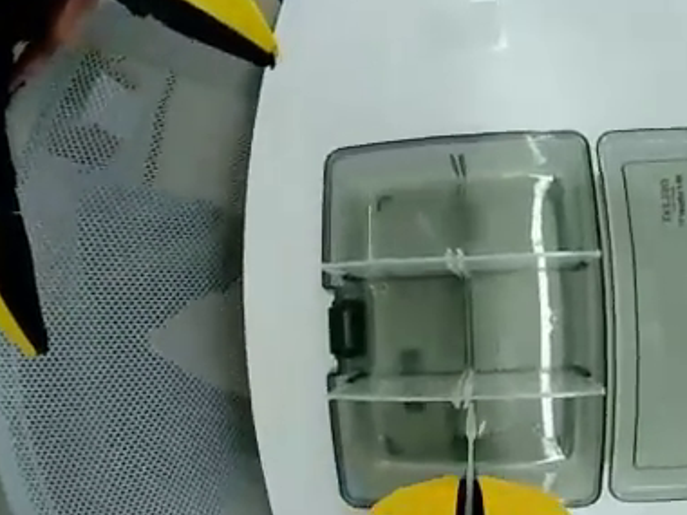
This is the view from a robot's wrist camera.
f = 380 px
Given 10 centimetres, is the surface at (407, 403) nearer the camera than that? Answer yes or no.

no

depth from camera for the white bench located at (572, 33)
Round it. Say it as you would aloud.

eighteen centimetres

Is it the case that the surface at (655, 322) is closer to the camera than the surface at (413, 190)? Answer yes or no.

yes

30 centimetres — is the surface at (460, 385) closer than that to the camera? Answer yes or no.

yes

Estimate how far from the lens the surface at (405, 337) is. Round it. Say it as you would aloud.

nineteen centimetres

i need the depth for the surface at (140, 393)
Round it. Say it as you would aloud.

twenty-one centimetres

